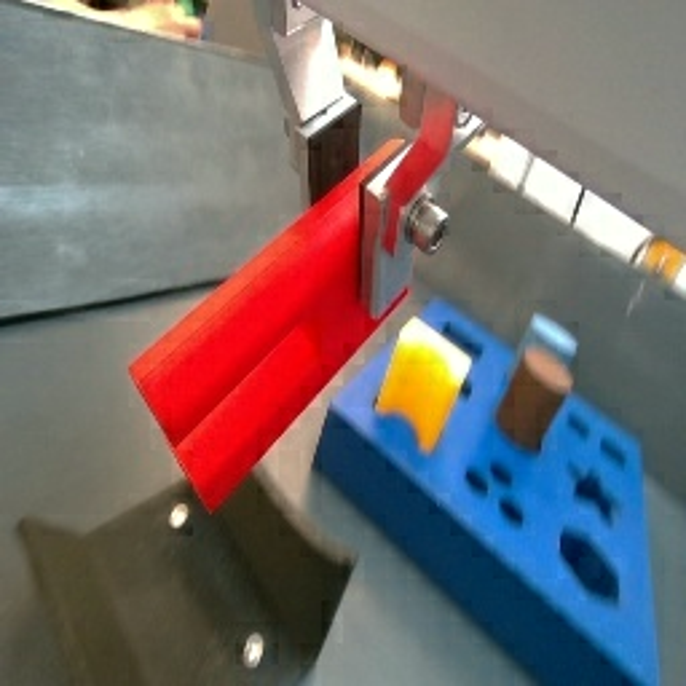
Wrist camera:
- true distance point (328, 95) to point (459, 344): 13.7 inches
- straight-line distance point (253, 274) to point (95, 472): 8.1 inches
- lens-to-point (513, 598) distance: 10.2 inches
